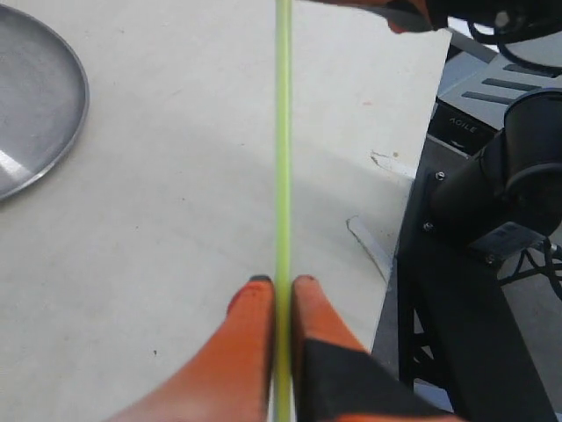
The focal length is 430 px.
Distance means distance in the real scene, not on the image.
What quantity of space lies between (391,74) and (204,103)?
10.58 inches

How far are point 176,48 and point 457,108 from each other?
965mm

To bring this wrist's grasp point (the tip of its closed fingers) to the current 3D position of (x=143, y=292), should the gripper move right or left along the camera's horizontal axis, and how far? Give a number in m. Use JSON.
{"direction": "left", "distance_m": 0.114}

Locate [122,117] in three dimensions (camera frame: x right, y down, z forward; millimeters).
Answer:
(-160, -76, 444)

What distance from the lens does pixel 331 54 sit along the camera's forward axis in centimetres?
58.4

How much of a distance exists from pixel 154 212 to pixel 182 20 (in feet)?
0.890

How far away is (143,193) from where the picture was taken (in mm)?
406

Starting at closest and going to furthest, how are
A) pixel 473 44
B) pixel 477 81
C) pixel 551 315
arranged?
1. pixel 473 44
2. pixel 477 81
3. pixel 551 315

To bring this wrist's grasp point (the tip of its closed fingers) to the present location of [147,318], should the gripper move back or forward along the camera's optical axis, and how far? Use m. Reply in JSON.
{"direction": "forward", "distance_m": 0.230}

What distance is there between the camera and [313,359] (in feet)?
0.250

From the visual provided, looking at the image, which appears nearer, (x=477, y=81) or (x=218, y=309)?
(x=218, y=309)

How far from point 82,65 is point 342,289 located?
348 millimetres

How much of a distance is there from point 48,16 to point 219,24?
195mm

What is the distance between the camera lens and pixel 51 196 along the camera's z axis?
38.1 centimetres

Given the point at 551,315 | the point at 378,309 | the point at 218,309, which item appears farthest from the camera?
the point at 551,315

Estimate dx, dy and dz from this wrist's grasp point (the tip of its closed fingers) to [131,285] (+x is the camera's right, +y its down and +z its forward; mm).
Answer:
(-124, 46, 240)

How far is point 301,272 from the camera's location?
408 mm

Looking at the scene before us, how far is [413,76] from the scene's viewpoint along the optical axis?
0.604 m

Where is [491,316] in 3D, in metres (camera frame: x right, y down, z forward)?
(0.206, 0.122, 0.424)

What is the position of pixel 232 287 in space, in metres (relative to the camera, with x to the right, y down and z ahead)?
(-0.042, 0.084, 0.381)

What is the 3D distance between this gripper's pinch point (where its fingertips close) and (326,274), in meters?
0.299

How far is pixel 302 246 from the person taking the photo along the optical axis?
422 millimetres

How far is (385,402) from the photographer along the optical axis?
0.064m

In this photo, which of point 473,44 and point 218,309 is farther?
point 473,44

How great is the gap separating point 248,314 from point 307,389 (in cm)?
2.6

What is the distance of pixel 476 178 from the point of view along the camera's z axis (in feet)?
1.239

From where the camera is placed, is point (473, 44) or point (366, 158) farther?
point (473, 44)
